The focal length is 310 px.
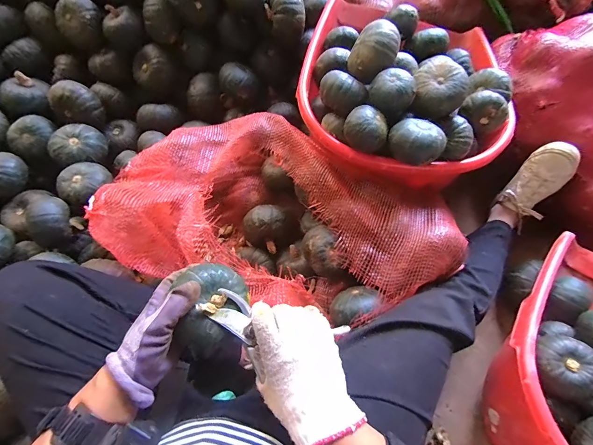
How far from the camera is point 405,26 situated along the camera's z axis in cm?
68.2

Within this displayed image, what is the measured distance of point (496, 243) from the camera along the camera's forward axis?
0.65 meters

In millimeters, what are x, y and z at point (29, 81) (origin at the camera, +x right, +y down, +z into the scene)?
(-637, -337, 746)

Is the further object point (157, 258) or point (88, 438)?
point (157, 258)

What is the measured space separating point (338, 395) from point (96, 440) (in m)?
0.24

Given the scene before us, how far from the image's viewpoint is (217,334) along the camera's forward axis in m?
0.37

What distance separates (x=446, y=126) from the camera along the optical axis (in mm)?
585

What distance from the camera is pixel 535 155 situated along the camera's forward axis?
649mm

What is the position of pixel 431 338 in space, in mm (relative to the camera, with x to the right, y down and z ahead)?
(213, 182, 493)

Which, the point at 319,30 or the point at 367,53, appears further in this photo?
the point at 319,30

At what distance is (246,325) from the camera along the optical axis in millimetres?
374

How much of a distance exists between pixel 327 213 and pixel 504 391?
48.4 centimetres

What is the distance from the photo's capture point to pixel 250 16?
740 mm

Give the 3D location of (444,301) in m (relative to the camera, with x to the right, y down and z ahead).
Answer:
(0.254, 0.135, 0.535)

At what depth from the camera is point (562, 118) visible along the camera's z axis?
636mm

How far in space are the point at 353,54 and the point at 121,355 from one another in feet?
1.97

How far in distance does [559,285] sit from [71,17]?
1.20m

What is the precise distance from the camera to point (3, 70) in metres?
0.77

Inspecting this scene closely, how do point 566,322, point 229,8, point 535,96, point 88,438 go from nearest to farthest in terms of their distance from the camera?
point 88,438
point 566,322
point 535,96
point 229,8

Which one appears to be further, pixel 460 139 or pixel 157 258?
pixel 157 258

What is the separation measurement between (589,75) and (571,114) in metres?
0.07

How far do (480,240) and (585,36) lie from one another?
0.44 meters

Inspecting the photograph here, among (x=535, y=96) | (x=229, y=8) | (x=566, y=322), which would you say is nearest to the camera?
(x=566, y=322)
